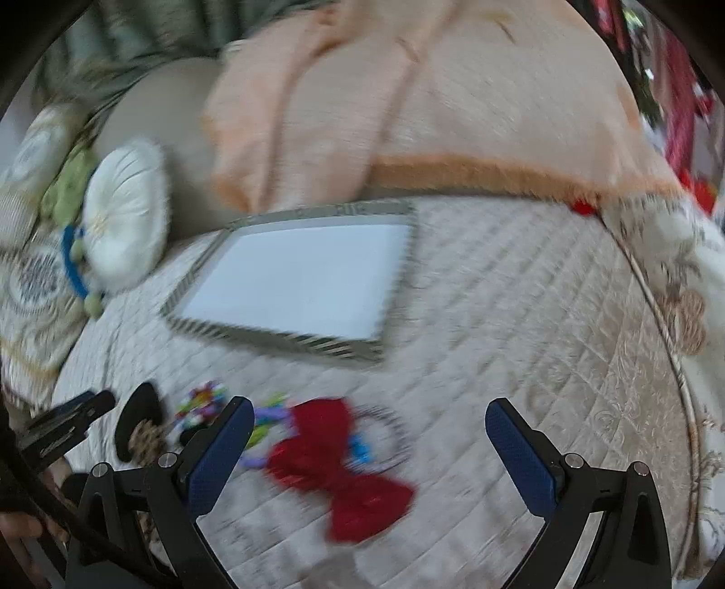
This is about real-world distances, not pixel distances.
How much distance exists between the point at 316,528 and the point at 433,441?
10.8cm

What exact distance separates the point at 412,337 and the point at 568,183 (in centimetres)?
37.7

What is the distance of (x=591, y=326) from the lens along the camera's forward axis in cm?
20.7

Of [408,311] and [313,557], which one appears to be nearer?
[313,557]

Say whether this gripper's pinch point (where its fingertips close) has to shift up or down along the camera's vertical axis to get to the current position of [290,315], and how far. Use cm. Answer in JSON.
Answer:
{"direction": "up", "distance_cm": 4.4}

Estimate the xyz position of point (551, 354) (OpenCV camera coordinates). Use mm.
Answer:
(162, 29, 203)

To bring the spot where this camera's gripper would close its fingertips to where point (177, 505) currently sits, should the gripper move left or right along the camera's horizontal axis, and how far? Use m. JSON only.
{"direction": "left", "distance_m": 0.048}

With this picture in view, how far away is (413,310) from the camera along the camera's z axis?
26.8 cm

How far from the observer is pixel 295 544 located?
151 mm

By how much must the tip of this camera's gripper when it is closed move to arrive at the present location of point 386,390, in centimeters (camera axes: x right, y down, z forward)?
(1.7, 2.0, 9.5)

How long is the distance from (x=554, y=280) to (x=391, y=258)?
19.1 cm

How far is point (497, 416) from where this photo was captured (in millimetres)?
96

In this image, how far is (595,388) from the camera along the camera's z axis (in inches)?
6.74

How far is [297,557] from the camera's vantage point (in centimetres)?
14.3

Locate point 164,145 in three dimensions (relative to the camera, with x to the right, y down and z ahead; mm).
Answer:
(-451, -397, 414)

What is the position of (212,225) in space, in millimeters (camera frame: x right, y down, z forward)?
(-362, -230, 569)

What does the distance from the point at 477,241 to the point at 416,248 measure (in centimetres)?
7.8

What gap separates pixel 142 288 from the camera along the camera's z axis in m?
0.470

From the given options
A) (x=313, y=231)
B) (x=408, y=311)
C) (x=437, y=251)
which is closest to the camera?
(x=408, y=311)

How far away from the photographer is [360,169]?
1.216 ft

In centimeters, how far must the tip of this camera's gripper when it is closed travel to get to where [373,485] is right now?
7.6

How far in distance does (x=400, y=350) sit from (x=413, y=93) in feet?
1.100

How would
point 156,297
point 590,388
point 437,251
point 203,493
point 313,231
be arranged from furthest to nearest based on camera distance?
point 156,297, point 313,231, point 437,251, point 590,388, point 203,493

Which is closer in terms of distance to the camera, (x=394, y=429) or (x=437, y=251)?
(x=394, y=429)

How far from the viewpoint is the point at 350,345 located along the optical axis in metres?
0.238

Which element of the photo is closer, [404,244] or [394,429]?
[394,429]

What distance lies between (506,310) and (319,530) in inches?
9.76
